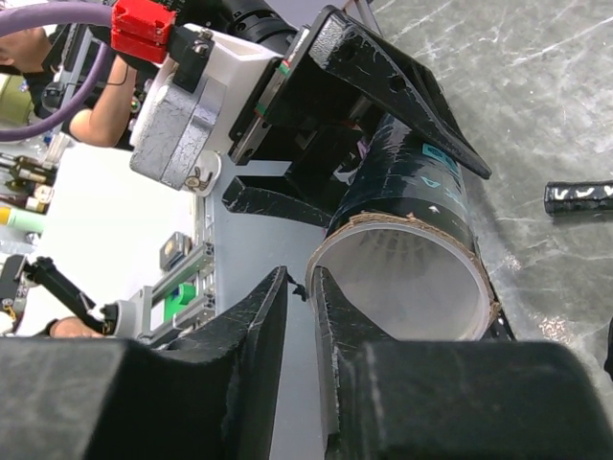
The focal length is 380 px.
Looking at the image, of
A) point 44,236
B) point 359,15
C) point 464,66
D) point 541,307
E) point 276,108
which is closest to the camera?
point 276,108

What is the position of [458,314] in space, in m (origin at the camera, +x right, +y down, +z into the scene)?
(0.055, 0.033, 0.144)

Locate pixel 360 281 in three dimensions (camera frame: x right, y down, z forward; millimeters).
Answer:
(19, 22, 156)

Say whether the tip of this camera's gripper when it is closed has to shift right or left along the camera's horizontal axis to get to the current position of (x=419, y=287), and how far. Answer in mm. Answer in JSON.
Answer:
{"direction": "right", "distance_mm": 49}

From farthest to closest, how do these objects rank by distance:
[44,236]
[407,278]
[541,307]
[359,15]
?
1. [44,236]
2. [359,15]
3. [541,307]
4. [407,278]

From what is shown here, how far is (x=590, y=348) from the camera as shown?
0.299 metres

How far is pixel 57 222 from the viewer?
206.5cm

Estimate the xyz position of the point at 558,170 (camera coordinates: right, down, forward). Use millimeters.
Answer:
(231, -55, 351)

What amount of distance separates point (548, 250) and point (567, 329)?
0.070 m

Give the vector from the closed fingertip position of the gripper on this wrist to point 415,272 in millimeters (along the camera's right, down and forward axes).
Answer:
(47, 0, 5)

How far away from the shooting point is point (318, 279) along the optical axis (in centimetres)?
12.8

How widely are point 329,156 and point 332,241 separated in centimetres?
12.9

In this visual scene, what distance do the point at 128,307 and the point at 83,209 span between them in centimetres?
151.4

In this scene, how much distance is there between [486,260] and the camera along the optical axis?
380 millimetres

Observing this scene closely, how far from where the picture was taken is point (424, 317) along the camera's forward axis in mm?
153

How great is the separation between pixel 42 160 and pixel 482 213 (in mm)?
2612

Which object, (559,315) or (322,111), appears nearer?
(322,111)

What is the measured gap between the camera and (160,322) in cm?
92.7

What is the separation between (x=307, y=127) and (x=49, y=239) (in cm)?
230.9

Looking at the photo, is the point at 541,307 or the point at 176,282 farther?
the point at 176,282

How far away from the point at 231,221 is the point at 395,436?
0.784 meters

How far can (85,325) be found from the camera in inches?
36.65

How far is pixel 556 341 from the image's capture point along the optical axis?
0.317 meters

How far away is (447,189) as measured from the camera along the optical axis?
0.159 metres

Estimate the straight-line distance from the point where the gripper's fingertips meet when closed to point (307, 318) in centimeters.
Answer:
41.1

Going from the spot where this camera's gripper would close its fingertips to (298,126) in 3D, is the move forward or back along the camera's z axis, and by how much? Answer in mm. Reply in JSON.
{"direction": "forward", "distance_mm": 58}
